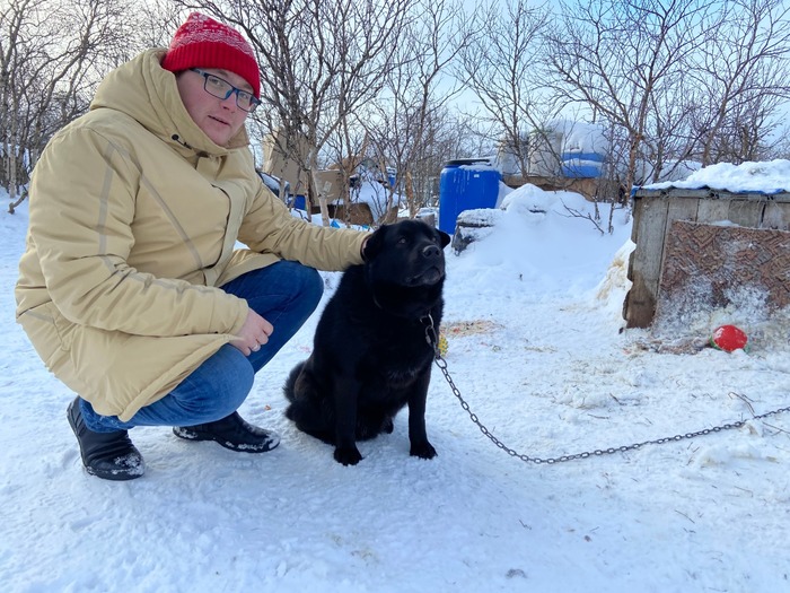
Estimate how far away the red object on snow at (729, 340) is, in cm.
303.3
